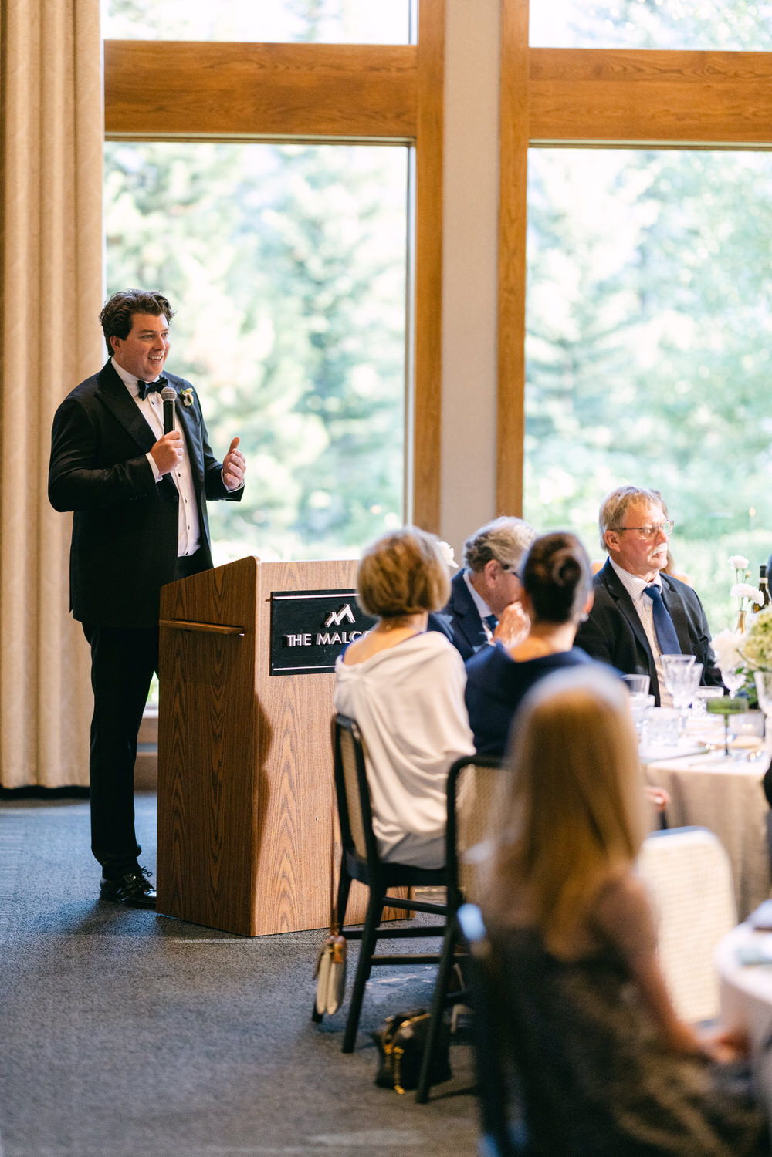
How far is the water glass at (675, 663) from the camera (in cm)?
635.5
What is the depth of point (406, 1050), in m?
5.609
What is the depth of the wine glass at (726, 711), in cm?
606.2
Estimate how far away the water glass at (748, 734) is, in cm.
616.4
